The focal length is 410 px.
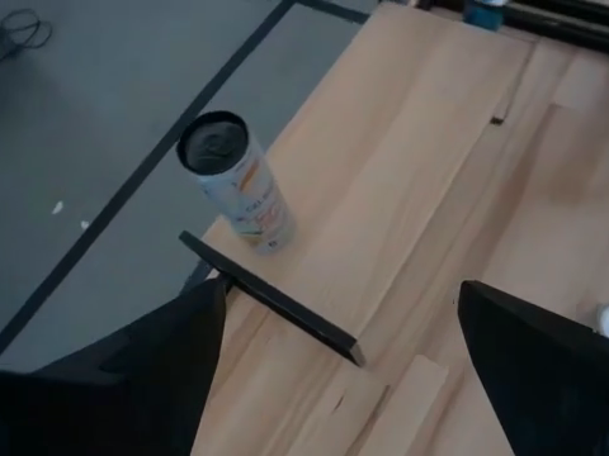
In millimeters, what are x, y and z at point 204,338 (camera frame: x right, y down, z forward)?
(-22, 24, 89)

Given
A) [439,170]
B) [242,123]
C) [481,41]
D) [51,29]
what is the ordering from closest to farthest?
[242,123] < [439,170] < [481,41] < [51,29]

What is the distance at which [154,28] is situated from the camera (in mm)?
2118

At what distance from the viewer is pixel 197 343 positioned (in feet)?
0.280

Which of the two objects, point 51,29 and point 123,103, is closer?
point 123,103

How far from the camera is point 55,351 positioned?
4.935ft

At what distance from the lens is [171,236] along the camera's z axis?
63.02 inches

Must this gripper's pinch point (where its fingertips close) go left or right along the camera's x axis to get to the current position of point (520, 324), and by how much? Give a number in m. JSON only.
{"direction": "right", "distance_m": 0.030}

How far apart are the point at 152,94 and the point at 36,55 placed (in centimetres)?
82.9

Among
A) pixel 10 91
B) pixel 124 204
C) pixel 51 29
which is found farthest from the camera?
pixel 51 29

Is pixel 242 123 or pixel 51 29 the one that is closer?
pixel 242 123

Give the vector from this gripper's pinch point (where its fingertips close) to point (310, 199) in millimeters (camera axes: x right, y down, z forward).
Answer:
(-7, -50, 327)

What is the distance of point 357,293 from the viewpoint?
38.7 cm

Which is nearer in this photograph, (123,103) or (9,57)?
(123,103)

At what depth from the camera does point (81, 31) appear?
222.2 centimetres

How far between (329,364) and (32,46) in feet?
8.422

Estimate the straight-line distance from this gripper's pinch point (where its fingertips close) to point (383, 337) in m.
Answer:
0.424

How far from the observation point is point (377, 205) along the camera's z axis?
41.9 cm

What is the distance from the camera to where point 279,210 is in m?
0.369

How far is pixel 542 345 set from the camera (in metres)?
0.073

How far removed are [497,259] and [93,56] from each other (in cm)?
227.2

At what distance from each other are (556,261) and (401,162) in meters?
0.251

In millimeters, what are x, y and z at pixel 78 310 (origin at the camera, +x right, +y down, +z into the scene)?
(-849, 312, 1549)

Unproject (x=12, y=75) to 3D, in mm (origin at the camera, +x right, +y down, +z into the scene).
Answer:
(-1530, -800, 2176)

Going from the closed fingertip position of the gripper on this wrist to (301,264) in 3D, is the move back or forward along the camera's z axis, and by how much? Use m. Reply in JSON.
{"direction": "forward", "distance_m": 0.299}

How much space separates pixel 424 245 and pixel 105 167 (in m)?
1.644

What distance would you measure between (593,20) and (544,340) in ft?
2.519
